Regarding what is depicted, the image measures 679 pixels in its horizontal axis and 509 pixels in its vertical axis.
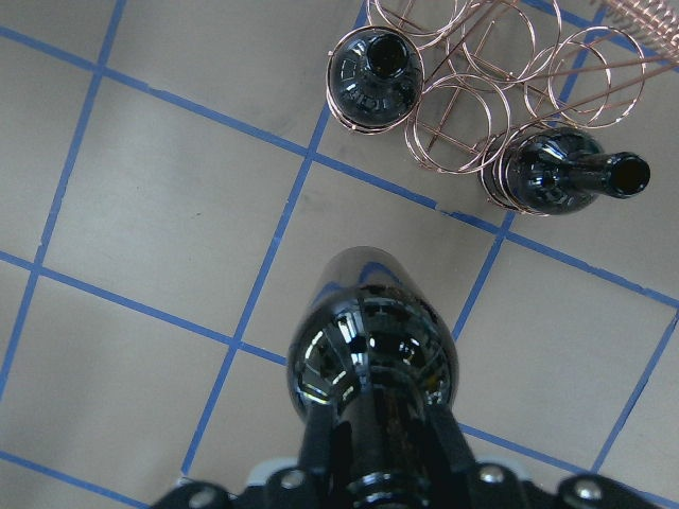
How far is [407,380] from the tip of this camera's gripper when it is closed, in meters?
0.024

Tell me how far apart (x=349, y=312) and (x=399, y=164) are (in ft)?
1.256

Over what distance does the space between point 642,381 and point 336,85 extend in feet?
1.703

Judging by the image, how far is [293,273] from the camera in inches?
22.72

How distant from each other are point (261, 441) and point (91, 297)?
10.55 inches

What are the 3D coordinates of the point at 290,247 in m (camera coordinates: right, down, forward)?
(-0.060, -0.008, 0.572)

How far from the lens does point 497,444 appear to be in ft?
2.022

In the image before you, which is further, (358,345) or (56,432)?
(56,432)

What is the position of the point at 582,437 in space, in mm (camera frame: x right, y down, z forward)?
(302, 229, 616)

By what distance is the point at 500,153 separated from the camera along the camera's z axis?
17.53 inches

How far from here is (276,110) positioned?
54.5cm

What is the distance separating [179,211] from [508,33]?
413mm

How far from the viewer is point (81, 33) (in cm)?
52.9

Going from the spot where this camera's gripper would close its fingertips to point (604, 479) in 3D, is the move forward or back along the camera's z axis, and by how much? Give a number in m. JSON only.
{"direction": "back", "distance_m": 0.055}

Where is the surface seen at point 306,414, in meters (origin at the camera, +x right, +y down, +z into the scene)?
(-0.014, 0.064, 0.199)

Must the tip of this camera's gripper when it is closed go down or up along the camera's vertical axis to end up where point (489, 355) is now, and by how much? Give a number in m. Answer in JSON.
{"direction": "down", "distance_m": 0.065}

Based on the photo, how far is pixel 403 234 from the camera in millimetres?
571

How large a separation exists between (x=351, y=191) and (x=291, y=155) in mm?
79

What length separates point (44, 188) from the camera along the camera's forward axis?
55.7 cm

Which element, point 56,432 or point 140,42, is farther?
point 56,432

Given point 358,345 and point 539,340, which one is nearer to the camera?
point 358,345

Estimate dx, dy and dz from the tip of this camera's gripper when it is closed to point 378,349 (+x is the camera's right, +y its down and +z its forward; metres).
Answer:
(0.002, -0.022, 0.027)

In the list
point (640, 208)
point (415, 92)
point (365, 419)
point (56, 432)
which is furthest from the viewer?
point (56, 432)

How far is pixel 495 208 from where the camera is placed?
1.861ft

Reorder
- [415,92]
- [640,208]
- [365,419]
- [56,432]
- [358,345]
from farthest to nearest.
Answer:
[56,432], [640,208], [415,92], [358,345], [365,419]

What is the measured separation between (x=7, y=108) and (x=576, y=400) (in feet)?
2.442

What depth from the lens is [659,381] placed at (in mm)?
605
